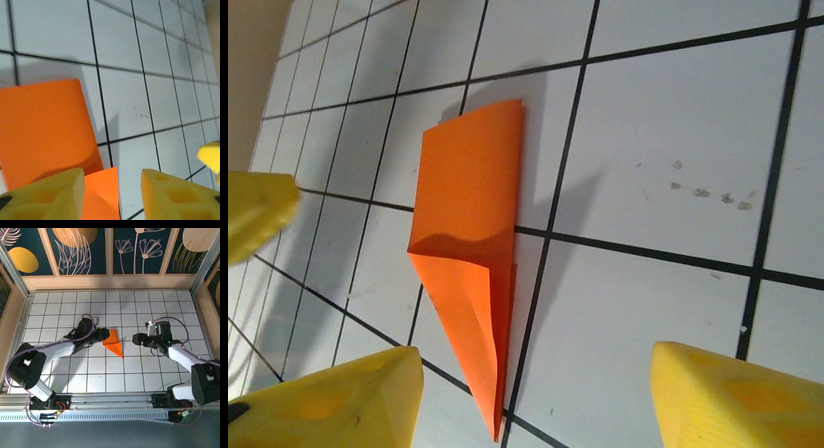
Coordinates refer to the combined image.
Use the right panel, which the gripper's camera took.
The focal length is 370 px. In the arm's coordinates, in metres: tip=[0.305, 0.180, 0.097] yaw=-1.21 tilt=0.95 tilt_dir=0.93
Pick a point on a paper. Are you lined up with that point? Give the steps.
Paper: at (467, 205)
Spot straight below the gripper: (653, 350)
Error right in the image ≈ -0.110 m
Error up in the image ≈ 0.091 m
Image right, in the arm's axes = (cos(yaw), sin(yaw)) = (cos(-1.21), sin(-1.21)) = (0.353, -0.936)
Image up, in the arm's axes = (-sin(yaw), cos(yaw)) = (0.936, 0.353)
Move = error right · image right + error up · image up = -0.110 · (0.353, -0.936) + 0.091 · (0.936, 0.353) = (0.046, 0.135) m
New position = tip + move = (0.305, 0.180) + (0.046, 0.135) = (0.351, 0.315) m
Distance to move = √(0.046² + 0.135²) = 0.143 m
Lined up (within 0.02 m)? 0.143 ≥ 0.02, so no
